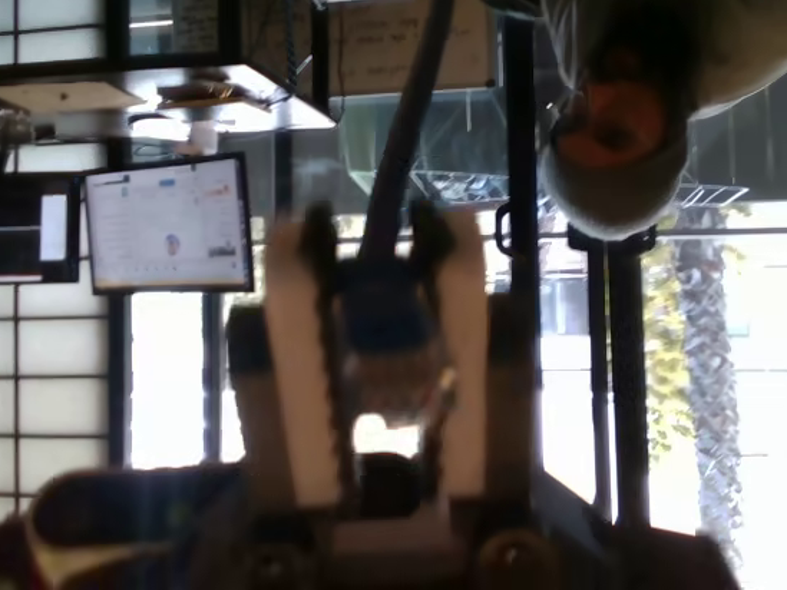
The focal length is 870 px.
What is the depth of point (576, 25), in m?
1.35
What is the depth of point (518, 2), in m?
1.77
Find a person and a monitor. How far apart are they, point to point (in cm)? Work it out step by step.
Person: at (677, 17), depth ~ 118.8 cm
Monitor: at (167, 225), depth ~ 211.6 cm
Gap in the image plane ~ 98.9 cm
Depth gap = 211.6 - 118.8 = 92.8 cm
Straight-line distance = sqrt(gap in the image plane**2 + depth gap**2) = sqrt(98.9**2 + 92.8**2) = 135.6 cm
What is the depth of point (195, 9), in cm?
165.6
